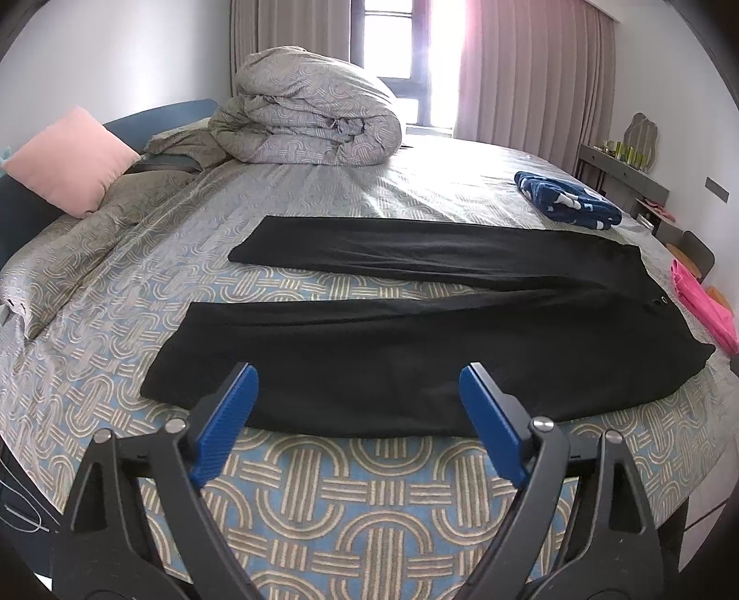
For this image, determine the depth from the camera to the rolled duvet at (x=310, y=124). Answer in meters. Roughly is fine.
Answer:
approximately 0.77 m
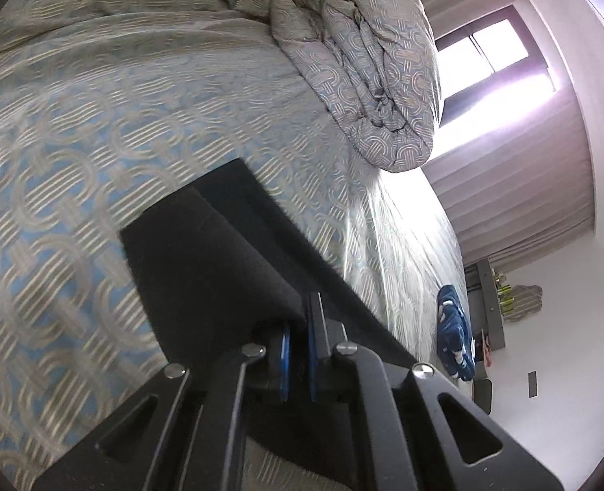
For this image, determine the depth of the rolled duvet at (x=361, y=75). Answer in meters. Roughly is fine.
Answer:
approximately 0.52 m
